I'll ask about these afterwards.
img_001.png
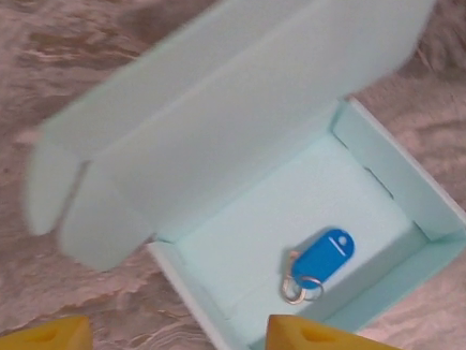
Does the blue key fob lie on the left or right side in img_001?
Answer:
right
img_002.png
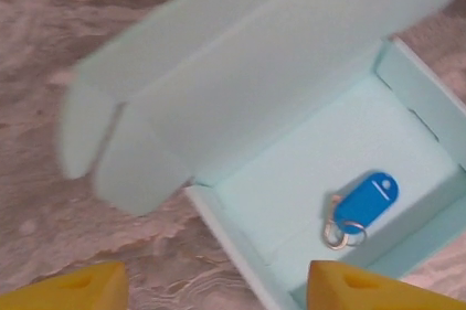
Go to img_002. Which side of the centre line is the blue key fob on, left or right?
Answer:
right
